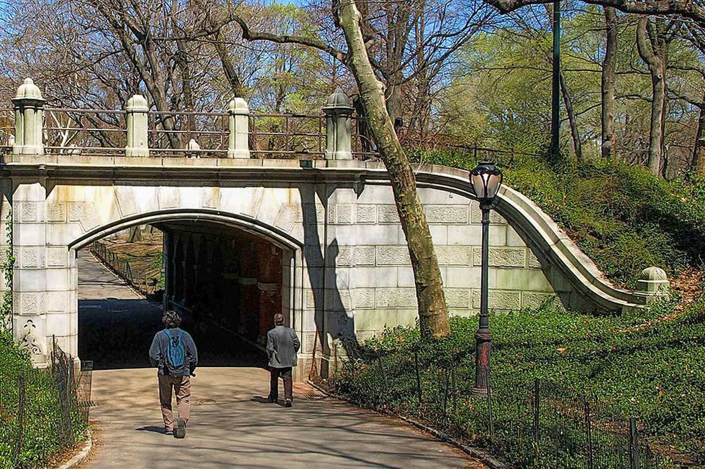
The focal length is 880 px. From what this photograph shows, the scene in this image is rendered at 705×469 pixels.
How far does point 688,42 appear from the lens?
98.3 feet

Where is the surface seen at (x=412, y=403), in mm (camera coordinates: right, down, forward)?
(872, 2453, 12797)

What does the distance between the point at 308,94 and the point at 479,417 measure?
25.2m

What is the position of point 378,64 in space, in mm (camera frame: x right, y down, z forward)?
(702, -4555, 23562)

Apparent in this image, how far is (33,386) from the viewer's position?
12.6 metres

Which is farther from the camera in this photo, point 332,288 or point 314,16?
point 314,16

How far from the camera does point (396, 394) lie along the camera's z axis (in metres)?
13.5

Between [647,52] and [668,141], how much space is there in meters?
18.0

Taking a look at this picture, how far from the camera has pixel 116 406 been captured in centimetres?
1538

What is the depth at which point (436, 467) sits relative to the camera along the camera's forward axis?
969 centimetres

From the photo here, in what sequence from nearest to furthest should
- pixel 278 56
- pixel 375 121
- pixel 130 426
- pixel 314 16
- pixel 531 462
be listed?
1. pixel 531 462
2. pixel 130 426
3. pixel 375 121
4. pixel 314 16
5. pixel 278 56

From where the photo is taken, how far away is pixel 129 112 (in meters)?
16.2

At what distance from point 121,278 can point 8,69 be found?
547 inches

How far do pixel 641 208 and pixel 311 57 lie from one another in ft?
60.3

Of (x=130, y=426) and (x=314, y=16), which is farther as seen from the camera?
(x=314, y=16)

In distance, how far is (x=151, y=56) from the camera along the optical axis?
24.5m

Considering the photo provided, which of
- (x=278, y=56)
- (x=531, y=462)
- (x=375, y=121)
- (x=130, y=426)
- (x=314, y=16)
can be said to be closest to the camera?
(x=531, y=462)

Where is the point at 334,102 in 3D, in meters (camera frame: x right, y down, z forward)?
(-0.34, -2.59, 17.23)

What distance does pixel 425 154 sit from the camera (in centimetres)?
1939

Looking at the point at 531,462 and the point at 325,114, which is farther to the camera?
the point at 325,114

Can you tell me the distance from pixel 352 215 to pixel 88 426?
7.33 meters

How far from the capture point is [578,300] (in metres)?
17.2

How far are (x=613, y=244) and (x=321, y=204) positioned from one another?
19.5 ft
